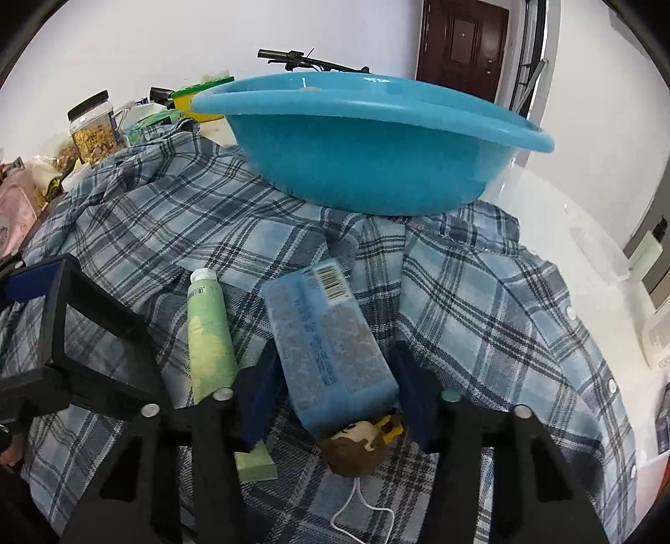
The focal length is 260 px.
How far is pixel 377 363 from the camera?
96mm

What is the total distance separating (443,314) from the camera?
14.3 cm

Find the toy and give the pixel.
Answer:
(359, 445)

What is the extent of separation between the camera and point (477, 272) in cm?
16.0

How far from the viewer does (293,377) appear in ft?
0.311

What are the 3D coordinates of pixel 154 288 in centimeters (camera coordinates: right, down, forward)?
(-12.1, 0.6, 14.2)

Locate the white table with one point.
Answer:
(557, 209)

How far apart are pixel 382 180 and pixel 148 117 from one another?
51.6 cm

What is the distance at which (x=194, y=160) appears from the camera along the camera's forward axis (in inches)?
10.03

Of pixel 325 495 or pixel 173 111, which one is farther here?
pixel 173 111

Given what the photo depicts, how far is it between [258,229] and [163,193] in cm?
15.9

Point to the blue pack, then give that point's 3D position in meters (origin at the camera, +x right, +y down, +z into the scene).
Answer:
[330,339], at (-0.002, 0.025, 0.105)

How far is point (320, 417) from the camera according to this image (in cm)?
8.6

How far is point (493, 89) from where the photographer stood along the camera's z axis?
233.5 cm

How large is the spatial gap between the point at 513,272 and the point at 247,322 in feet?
0.624

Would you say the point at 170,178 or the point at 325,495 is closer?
the point at 325,495

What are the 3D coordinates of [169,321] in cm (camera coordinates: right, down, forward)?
(-10.0, 2.5, 13.2)

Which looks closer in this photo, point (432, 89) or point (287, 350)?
point (287, 350)

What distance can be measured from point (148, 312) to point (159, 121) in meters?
0.448

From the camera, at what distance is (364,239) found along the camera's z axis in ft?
0.600
